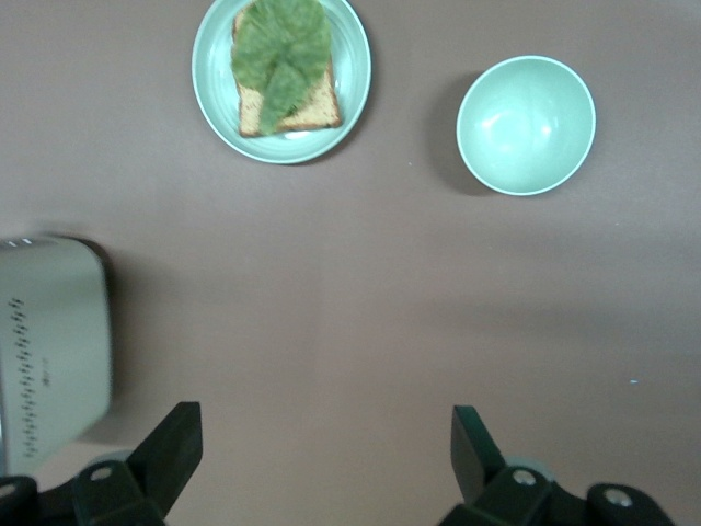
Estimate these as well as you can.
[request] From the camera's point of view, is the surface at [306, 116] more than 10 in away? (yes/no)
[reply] Yes
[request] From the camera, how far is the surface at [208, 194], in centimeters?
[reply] ~51.9 cm
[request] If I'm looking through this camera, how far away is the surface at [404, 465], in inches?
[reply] ~22.0 in
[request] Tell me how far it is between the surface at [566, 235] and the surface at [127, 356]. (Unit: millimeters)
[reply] ~578 mm
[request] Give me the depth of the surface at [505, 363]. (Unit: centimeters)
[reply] ~52.3 cm
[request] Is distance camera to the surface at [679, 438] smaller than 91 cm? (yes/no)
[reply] Yes
